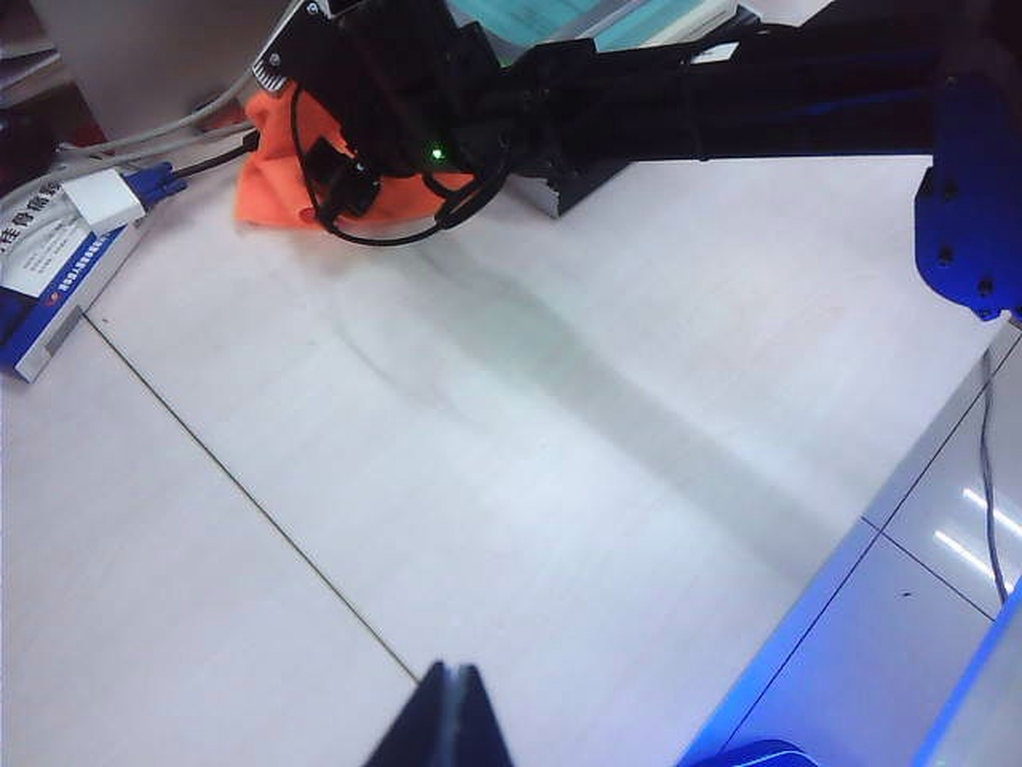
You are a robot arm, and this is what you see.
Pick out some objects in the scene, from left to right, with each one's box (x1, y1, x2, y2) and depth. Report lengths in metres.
- blue plastic object: [125, 161, 187, 211], 0.555 m
- orange cloth: [235, 86, 468, 229], 0.562 m

